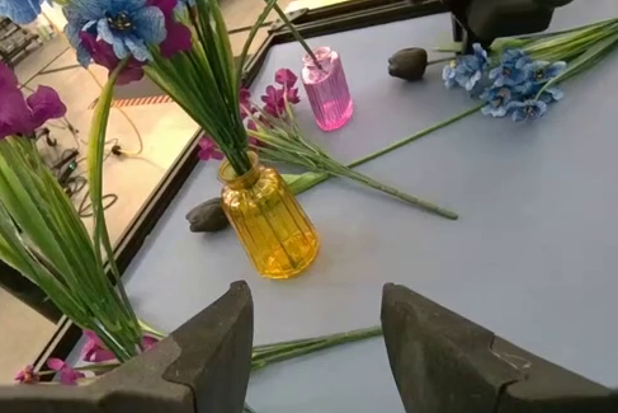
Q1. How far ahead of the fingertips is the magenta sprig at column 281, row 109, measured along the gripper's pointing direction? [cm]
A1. 44.4 cm.

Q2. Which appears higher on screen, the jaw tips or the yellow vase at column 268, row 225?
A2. The yellow vase at column 268, row 225.

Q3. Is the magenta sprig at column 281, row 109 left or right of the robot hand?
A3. Left.

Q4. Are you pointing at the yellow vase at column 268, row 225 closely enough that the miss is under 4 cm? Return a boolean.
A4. False

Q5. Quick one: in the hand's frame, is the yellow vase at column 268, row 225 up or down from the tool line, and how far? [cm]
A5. 5.6 cm down.

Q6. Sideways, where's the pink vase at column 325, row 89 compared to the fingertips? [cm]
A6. 3.8 cm right.

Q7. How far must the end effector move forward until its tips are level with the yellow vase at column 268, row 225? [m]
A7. 0.216 m.

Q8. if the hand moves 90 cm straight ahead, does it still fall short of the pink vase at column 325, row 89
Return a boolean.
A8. False

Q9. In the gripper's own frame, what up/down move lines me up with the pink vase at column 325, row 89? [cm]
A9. 4.5 cm up.

